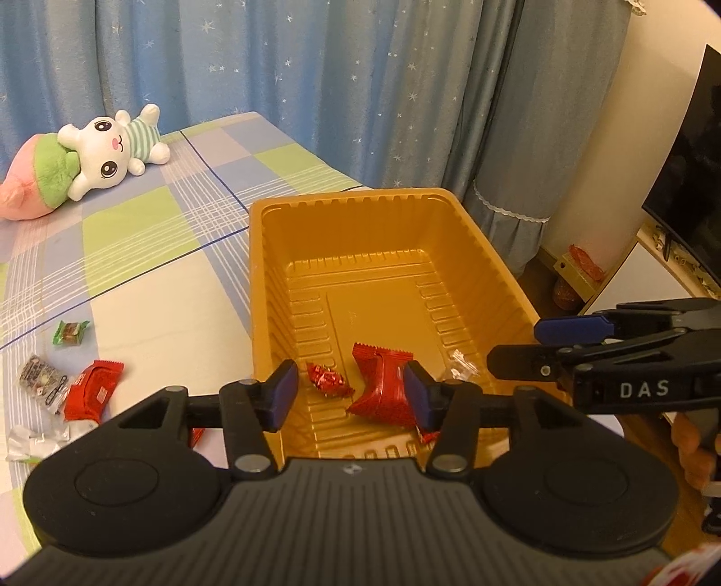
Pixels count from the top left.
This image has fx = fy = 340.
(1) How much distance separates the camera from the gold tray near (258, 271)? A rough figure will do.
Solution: roughly 25 centimetres
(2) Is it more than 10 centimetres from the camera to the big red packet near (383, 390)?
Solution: yes
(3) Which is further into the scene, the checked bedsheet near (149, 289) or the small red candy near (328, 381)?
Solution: the checked bedsheet
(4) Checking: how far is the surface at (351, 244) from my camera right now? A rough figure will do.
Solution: roughly 35 centimetres
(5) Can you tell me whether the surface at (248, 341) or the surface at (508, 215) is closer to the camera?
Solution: the surface at (248, 341)
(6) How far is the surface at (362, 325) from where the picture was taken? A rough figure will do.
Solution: roughly 30 centimetres
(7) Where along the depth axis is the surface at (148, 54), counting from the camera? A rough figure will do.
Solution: roughly 51 centimetres
